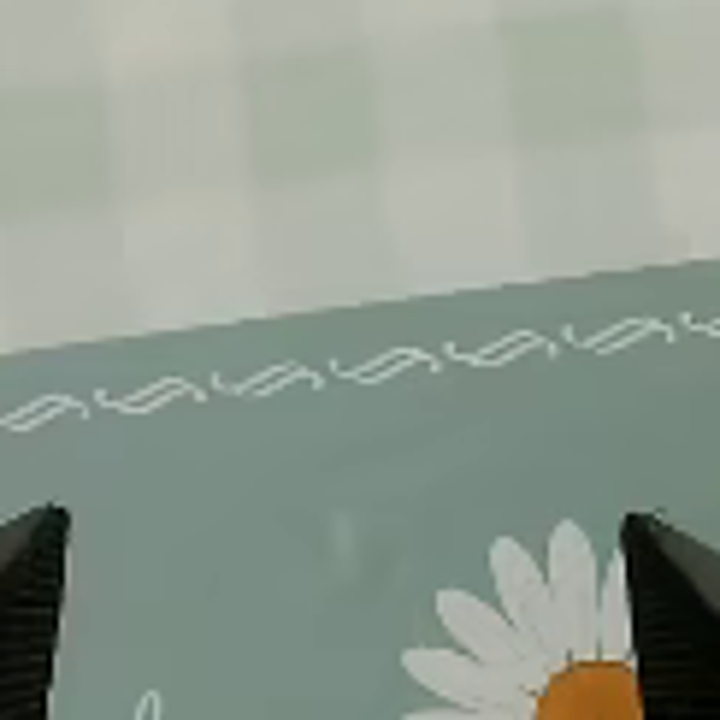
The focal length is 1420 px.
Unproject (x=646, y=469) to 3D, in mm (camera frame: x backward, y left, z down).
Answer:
(-418, -84, 32)

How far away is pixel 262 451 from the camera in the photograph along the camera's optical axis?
421mm

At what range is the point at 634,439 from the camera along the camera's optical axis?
41.8 centimetres

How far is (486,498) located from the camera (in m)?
0.419

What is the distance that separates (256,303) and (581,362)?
98mm

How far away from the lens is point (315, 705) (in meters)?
0.421

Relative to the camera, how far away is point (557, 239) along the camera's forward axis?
0.419m

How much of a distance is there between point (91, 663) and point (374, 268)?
0.145 metres

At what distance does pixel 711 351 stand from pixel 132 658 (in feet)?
0.637

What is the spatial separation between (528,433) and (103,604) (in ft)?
0.447

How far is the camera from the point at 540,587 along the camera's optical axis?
41.9 cm

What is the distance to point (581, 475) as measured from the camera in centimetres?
41.9

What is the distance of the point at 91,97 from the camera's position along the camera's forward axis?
423 millimetres

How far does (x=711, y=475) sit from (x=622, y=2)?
142 millimetres

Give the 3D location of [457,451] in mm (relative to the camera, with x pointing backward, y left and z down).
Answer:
(-420, -29, 27)

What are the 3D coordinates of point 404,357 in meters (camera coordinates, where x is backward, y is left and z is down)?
(-0.420, -0.013, -0.001)

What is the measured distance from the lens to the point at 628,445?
1.373ft

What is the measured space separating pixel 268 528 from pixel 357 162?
11.2cm
